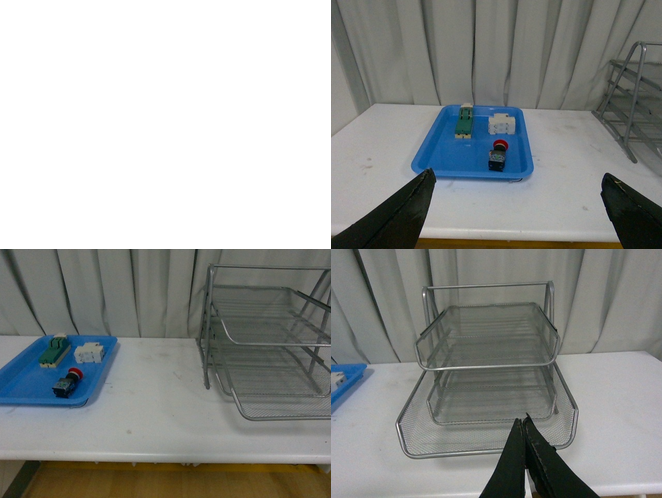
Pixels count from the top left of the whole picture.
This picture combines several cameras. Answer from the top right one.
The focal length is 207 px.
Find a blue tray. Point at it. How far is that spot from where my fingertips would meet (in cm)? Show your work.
Where the fingertips would meet: pixel (514, 171), depth: about 10.2 cm
Blue tray: pixel (460, 155), depth: about 51.8 cm
Forward = object depth - fingertip depth = 51.8 - 10.2 = 41.6 cm
Right of the fingertips: about -9.9 cm
Down from the fingertips: about 4.9 cm
Straight-line distance = sqrt(forward^2 + right^2 + down^2) = sqrt(41.6^2 + (-9.9)^2 + 4.9^2) = 43.0 cm
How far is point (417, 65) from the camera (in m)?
0.658
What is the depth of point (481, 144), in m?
0.564
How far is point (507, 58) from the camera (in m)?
0.642
